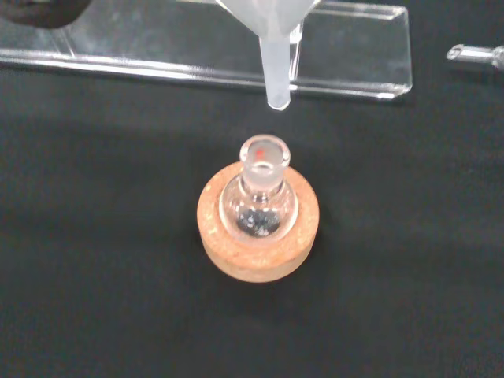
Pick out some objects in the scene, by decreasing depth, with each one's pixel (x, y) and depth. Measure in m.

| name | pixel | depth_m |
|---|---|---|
| clear plastic tray | [348, 49] | 0.407 |
| clear glass tube | [61, 38] | 0.407 |
| clear glass tube | [258, 206] | 0.286 |

